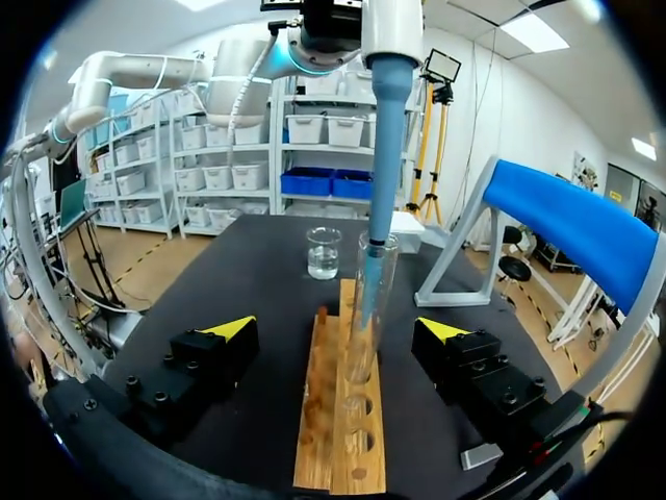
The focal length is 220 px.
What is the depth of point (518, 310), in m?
1.35
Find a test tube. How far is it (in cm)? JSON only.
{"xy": [376, 276], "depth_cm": 10.8}
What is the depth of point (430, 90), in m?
1.26
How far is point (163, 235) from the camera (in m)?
2.07
